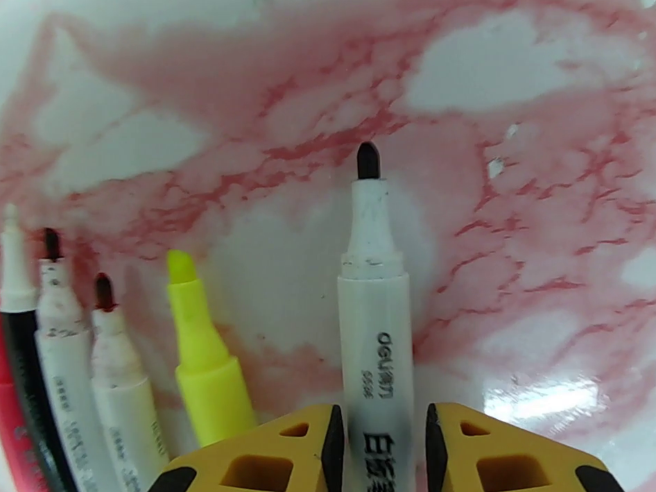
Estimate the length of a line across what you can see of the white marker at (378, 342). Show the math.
Actual span ≈ 1.4 cm
Edges: (340, 345), (411, 341)
Span in the image = √((411 - 340)² + (345 - 341)²) = 71 px
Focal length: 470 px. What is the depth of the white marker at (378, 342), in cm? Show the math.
Depth = focal length · actual span / span in the image = 470 · 1.4 / 71 = 9.3 cm
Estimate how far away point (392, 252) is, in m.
0.091
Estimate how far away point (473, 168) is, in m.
0.104
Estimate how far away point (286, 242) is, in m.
0.102
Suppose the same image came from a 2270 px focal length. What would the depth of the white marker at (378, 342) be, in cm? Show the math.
Depth = focal length · actual span / span in the image = 2270 · 1.4 / 71 = 44.8 cm
